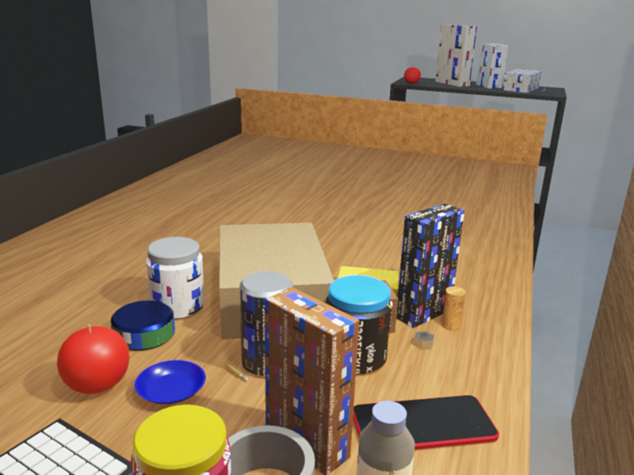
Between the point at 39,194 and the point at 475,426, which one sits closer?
the point at 475,426

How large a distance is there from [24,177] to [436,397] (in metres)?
0.882

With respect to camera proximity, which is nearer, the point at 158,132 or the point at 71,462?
the point at 71,462

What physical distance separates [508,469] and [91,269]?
0.737m

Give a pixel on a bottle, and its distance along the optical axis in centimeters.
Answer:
[386,442], 51.5 centimeters

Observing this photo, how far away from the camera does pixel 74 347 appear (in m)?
0.673

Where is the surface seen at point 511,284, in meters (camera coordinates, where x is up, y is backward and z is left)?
(-0.081, -1.004, -0.333)

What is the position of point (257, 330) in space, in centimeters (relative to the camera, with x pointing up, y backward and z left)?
(-11.4, -71.5, 7.3)

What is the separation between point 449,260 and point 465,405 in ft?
0.794

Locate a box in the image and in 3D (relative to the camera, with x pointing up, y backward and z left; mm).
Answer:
(428,262), at (-36, -833, -158)

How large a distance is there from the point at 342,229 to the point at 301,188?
0.921ft

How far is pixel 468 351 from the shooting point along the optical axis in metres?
0.813

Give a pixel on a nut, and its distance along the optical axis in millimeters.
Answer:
(423, 340), 809 millimeters

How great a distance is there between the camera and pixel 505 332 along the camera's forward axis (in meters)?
0.862

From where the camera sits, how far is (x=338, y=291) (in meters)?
0.739

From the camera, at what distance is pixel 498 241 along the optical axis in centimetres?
118.1

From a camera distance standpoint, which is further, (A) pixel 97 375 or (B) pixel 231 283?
(B) pixel 231 283

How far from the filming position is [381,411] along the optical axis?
523mm

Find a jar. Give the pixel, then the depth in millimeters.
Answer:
(176, 275), 835 millimeters

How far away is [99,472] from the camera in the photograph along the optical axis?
0.571m

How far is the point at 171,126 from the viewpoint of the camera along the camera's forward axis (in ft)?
5.200
